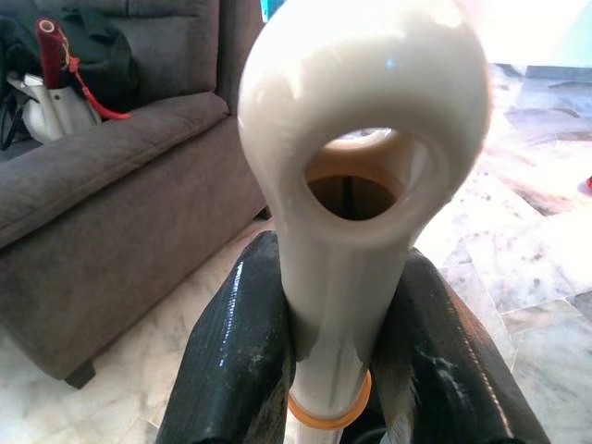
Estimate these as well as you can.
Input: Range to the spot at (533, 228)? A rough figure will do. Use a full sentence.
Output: The spot at (533, 228) appears at a camera distance of 1.17 m.
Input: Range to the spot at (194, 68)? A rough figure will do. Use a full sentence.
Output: The spot at (194, 68) appears at a camera distance of 0.89 m.
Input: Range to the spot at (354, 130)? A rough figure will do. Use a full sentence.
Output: The spot at (354, 130) appears at a camera distance of 0.06 m.
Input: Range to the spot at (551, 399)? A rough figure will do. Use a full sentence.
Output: The spot at (551, 399) appears at a camera distance of 0.78 m.
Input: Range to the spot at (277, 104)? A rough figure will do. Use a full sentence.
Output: The spot at (277, 104) appears at a camera distance of 0.06 m.
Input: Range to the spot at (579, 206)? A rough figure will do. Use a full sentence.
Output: The spot at (579, 206) appears at a camera distance of 1.23 m.
